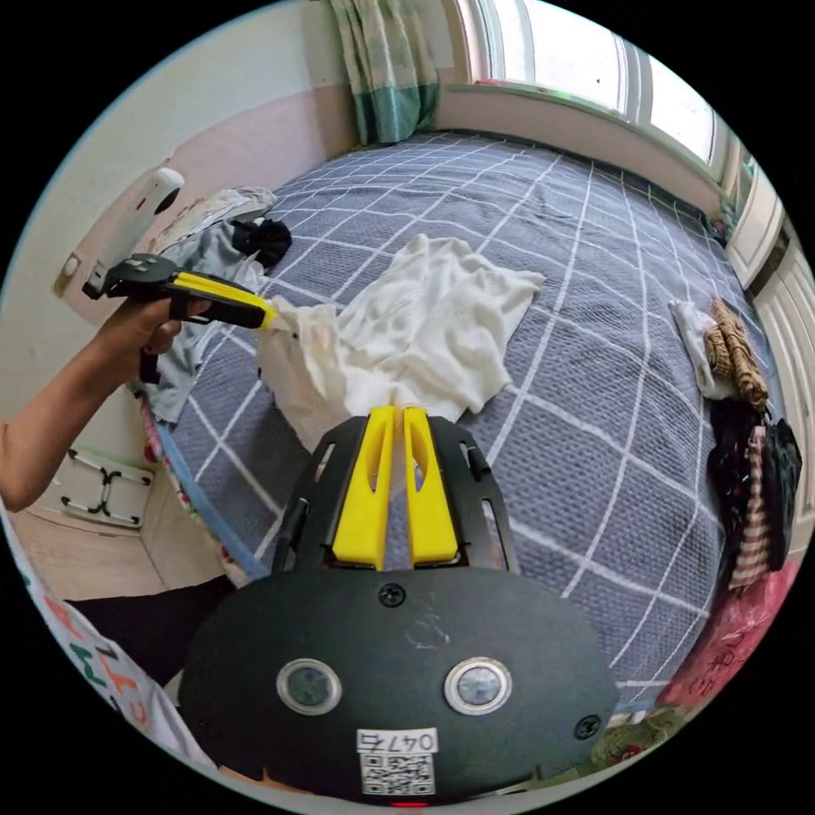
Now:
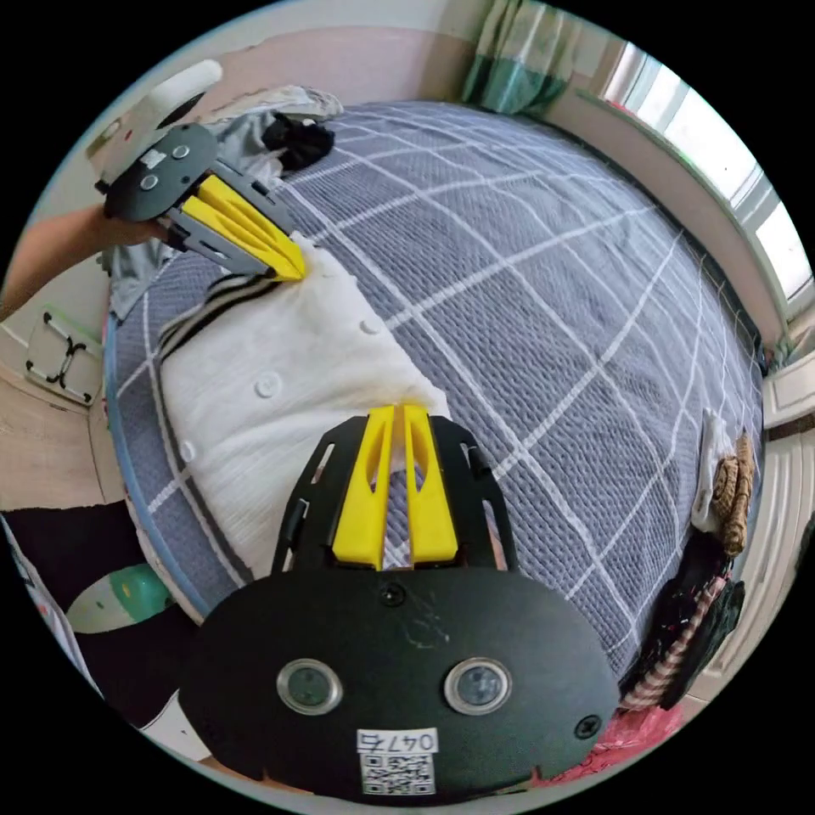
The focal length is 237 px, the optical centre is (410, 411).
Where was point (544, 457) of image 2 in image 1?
[540, 391]
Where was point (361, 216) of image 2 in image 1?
[345, 285]
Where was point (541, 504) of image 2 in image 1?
[554, 424]
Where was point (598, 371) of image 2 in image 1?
[555, 319]
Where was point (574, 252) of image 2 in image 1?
[504, 241]
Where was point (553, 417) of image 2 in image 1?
[535, 364]
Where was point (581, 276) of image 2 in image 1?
[516, 257]
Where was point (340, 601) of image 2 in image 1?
on the gripper
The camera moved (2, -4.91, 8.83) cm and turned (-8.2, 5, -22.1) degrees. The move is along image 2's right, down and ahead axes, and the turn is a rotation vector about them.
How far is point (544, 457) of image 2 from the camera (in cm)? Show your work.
Same point in image 1: (540, 391)
Lens distortion: too large to triangulate
Depth by eye ≈ 20.9 cm
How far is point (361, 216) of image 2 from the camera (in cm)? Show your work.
Same point in image 1: (345, 285)
Lens distortion: too large to triangulate
Depth by eye ≈ 25.7 cm
